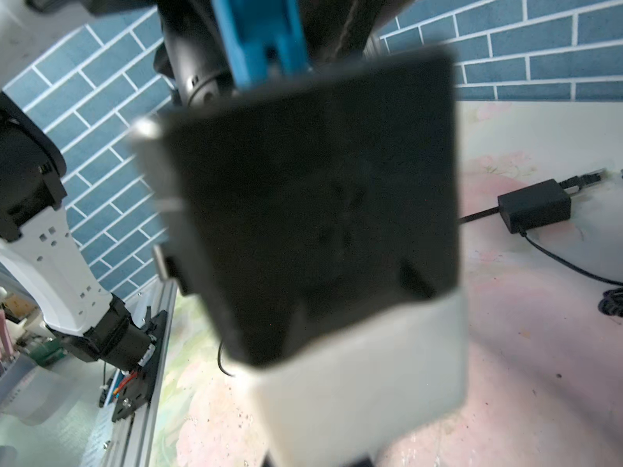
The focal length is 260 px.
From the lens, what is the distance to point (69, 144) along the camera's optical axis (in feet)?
1.90

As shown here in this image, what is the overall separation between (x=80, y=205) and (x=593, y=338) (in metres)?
0.88

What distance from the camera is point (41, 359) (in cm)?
68.8

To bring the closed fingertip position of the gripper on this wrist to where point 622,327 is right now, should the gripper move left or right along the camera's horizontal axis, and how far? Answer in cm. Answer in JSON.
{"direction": "right", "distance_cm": 22.4}

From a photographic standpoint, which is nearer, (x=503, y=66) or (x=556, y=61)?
(x=556, y=61)

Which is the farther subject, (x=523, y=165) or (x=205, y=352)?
(x=205, y=352)

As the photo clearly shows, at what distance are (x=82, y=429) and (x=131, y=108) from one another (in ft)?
1.94

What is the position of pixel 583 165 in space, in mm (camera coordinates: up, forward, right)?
(70, 289, 298)

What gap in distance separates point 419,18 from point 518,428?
0.65 metres

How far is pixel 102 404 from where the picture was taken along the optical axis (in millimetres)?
450

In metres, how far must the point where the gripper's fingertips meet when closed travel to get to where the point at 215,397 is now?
0.31

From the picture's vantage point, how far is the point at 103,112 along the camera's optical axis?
0.58m

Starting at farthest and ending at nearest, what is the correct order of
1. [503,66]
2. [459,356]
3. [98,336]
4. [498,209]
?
[503,66], [98,336], [498,209], [459,356]

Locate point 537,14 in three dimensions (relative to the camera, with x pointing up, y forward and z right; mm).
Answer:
(287, 376, 315)

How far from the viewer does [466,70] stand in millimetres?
520

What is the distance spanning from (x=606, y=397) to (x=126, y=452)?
517 mm

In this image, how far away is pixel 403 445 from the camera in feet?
0.66

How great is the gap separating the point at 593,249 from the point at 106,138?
82.1 centimetres

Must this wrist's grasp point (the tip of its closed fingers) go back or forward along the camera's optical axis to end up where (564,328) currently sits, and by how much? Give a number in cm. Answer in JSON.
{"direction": "forward", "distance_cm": 10.8}

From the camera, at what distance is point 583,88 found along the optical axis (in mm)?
377

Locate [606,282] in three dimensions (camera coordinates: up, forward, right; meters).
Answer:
(-0.036, 0.206, 0.235)

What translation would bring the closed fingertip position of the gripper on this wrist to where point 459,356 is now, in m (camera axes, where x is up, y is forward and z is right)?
(0.033, -0.046, 0.027)

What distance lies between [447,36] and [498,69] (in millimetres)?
117

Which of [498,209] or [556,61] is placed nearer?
[498,209]

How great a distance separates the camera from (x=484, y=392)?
19.9cm

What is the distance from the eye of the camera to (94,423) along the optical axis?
1.409ft

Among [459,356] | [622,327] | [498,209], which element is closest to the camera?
[459,356]
